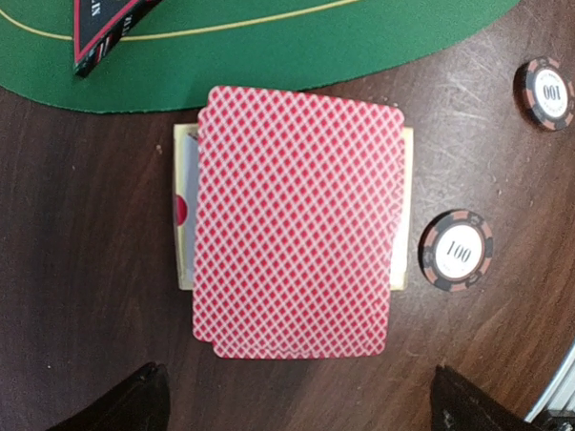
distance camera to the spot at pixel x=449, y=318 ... 5.7 in
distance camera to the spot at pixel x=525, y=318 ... 5.7 in
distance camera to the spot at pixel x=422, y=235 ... 5.4 in
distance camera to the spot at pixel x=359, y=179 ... 3.9 in
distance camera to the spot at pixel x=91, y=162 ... 5.3 in
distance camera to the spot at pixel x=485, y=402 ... 2.5 in
